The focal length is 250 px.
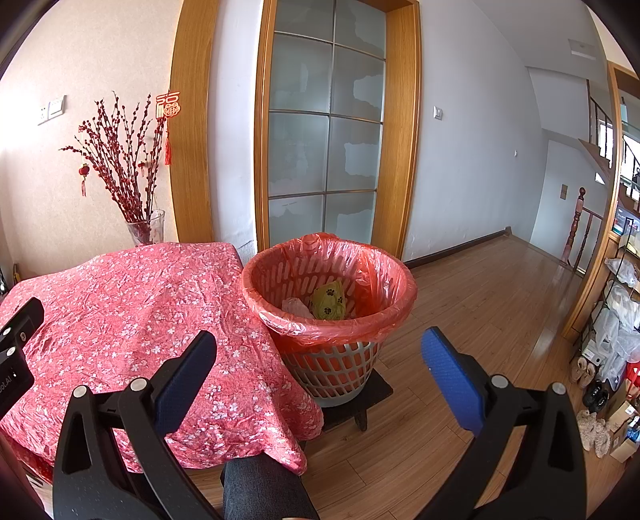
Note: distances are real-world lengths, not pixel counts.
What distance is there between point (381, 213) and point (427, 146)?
59.7 cm

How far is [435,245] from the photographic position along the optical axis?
195.6 centimetres

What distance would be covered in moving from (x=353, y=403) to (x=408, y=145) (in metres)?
1.468

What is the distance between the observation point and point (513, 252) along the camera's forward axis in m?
2.408

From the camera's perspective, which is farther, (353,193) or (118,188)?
(353,193)

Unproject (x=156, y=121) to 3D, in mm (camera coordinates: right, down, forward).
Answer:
(-631, -536, 687)

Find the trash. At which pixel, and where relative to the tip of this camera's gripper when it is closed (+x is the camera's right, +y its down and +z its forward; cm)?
(328, 300), offset (1.8, 4.8, 38.7)

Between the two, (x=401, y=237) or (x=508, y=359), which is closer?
(x=508, y=359)

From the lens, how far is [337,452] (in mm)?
697

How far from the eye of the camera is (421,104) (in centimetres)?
126.4

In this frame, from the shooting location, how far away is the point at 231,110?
2.702 feet

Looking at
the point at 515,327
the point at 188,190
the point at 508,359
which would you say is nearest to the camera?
the point at 188,190

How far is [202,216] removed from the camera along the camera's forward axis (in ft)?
3.093

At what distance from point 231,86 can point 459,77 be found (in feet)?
5.738

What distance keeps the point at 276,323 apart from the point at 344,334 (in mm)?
84

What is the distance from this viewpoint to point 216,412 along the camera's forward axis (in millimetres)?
196

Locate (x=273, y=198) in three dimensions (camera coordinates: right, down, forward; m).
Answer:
(-0.272, -0.366, 1.418)

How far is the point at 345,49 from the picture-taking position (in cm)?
114.5
